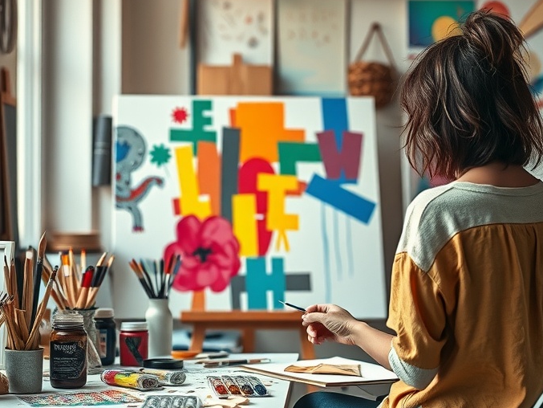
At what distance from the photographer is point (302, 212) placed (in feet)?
12.3

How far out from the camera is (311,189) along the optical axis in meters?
3.76

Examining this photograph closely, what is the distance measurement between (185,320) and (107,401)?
149cm

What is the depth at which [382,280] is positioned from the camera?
3680mm

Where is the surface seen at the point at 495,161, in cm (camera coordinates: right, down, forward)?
(40, -8, 163)

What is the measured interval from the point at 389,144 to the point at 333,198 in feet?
2.01

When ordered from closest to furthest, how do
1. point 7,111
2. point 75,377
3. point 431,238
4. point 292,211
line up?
point 431,238 → point 75,377 → point 7,111 → point 292,211

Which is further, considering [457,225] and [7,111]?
[7,111]

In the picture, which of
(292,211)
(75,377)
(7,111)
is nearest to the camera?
(75,377)

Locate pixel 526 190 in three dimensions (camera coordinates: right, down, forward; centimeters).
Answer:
(46, -2, 163)

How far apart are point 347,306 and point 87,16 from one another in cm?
167

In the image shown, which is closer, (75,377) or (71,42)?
(75,377)

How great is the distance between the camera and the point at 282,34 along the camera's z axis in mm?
4243

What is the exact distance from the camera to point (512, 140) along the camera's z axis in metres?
1.62

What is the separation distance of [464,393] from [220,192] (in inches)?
89.7

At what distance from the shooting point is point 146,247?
12.2 feet

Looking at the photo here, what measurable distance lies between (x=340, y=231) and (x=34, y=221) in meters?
1.29

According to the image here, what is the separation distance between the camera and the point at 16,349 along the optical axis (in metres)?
1.87

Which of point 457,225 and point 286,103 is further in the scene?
point 286,103

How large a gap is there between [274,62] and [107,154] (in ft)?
2.93

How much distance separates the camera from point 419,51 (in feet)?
13.7

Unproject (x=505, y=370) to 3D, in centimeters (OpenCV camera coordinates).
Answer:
(41, 29, 157)

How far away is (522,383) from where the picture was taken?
1.56 m
